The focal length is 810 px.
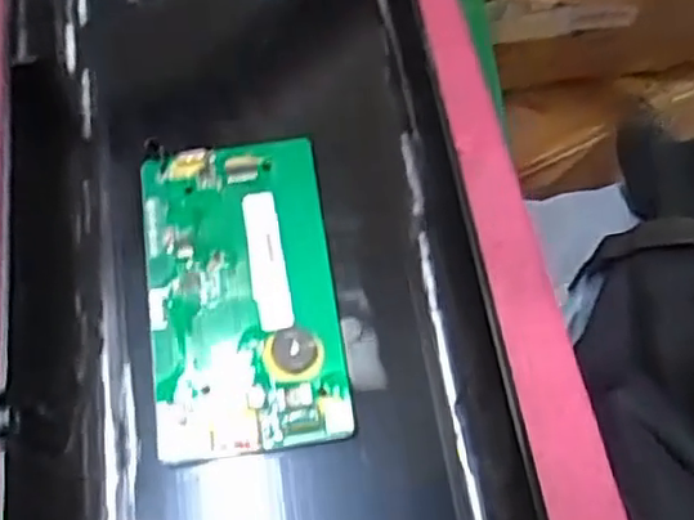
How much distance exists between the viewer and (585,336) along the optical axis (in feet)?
1.554

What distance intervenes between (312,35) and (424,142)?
0.476ft

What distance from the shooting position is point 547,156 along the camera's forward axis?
895mm

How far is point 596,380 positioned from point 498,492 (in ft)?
0.803

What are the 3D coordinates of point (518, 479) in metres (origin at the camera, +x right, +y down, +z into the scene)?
(0.051, 0.066, 0.242)

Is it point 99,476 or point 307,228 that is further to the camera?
point 307,228

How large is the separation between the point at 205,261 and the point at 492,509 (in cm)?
12.1

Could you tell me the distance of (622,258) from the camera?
0.447m

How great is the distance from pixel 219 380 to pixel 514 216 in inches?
4.57

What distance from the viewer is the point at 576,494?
24.8 centimetres

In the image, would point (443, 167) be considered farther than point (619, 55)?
No

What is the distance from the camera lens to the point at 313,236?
0.279 meters

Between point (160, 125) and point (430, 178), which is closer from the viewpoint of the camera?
point (430, 178)

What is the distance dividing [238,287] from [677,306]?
262mm

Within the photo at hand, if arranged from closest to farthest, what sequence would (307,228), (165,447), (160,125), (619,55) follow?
(165,447), (307,228), (160,125), (619,55)

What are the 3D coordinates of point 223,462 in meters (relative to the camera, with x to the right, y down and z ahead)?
(-0.039, 0.064, 0.257)

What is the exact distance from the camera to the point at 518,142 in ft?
2.968

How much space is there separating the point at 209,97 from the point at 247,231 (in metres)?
0.130

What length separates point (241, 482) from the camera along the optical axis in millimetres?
256

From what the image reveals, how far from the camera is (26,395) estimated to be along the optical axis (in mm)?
259

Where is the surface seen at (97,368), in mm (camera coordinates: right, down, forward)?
(-80, 35, 261)

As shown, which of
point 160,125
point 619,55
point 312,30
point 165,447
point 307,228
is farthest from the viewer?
point 619,55

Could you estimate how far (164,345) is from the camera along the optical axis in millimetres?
260
